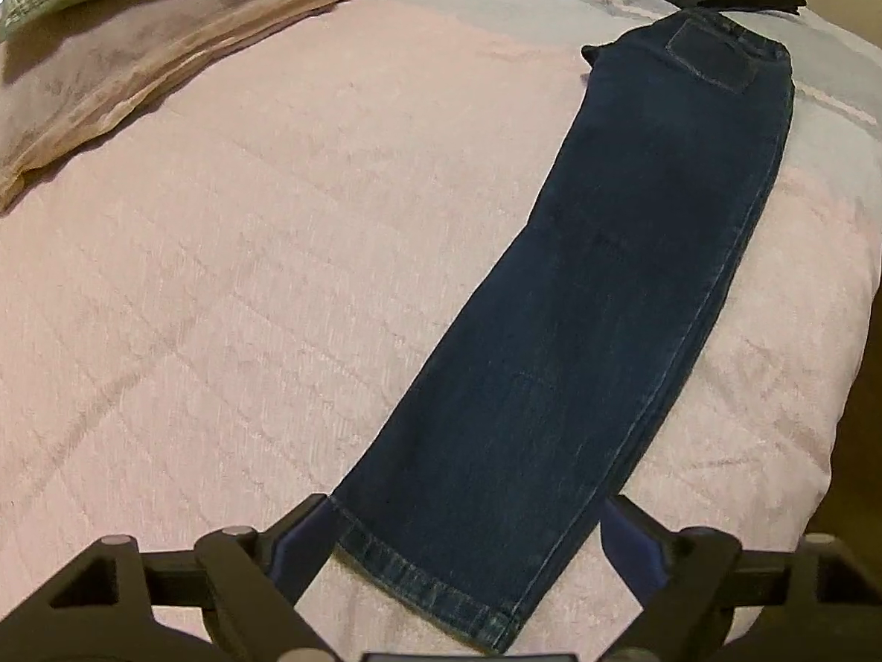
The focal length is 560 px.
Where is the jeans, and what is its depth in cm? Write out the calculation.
Location: (604, 316)
Edge pixels: (478, 287), (671, 407)
Size in the image = √((671 - 478)² + (407 - 287)²) = 227 px
Physical size ≈ 15.9 cm
Depth = focal length × physical size / size in the image = 560 × 15.9 / 227 = 39.2 cm
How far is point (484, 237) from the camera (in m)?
0.432
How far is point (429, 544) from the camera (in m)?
0.300
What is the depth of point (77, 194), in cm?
46.0
